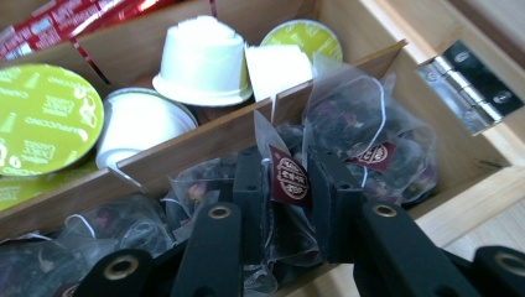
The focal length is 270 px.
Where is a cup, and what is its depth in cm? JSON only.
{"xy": [201, 78], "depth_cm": 12.6}
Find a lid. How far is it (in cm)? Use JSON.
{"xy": [51, 110], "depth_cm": 11.6}
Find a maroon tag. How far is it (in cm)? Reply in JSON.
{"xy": [289, 196], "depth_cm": 8.6}
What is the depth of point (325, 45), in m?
0.152
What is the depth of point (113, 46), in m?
0.135
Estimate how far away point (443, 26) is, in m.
0.122
